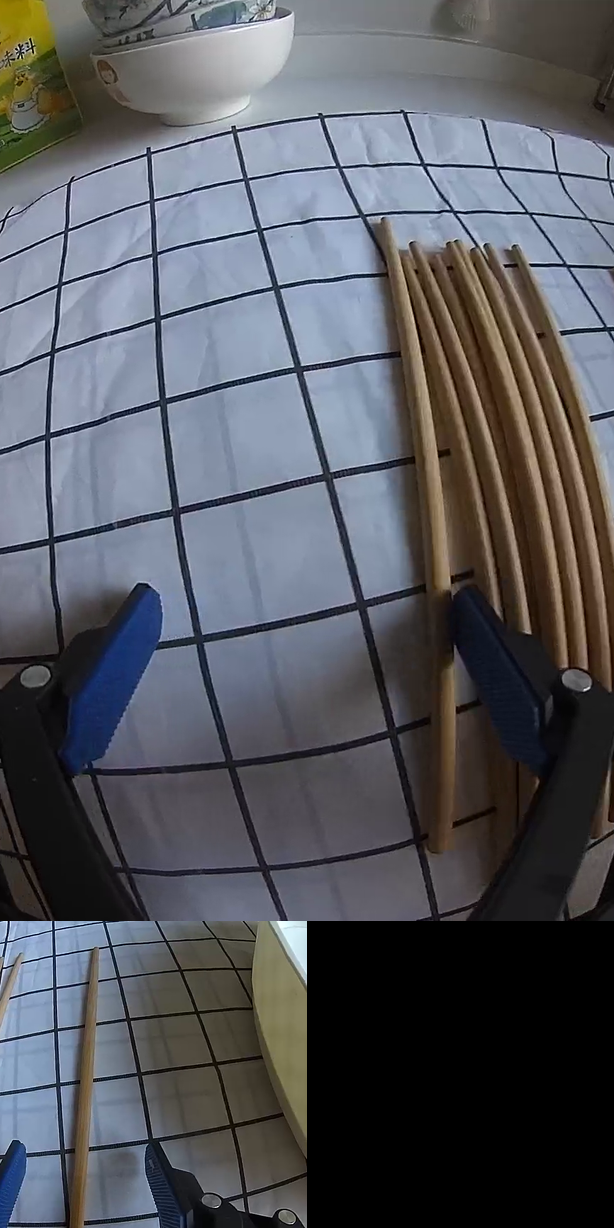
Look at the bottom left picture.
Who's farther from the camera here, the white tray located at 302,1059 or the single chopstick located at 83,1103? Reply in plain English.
Measured from the camera, the farther of the white tray located at 302,1059 and the single chopstick located at 83,1103 is the single chopstick.
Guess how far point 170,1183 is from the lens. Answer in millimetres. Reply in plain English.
In this image, the depth of point 170,1183 is roughly 90 millimetres.
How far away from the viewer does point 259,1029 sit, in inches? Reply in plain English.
The range from the camera to point 259,1029 is 6.1 inches.
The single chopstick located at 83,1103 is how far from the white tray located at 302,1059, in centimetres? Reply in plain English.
distance from the white tray located at 302,1059 to the single chopstick located at 83,1103 is roughly 11.3 centimetres
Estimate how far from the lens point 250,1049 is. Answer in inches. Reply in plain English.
Point 250,1049 sits 6.7 inches from the camera.
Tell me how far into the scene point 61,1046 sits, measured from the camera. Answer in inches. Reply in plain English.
In this image, the depth of point 61,1046 is roughly 6.2 inches.
